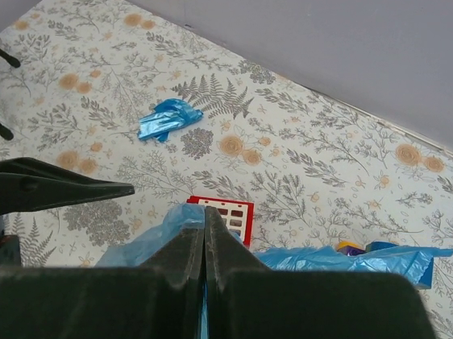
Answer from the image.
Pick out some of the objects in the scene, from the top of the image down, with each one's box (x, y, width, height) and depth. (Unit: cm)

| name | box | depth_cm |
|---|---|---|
| crumpled blue plastic | [137, 98, 66, 45] | 55.1 |
| red and white box | [186, 196, 68, 51] | 45.9 |

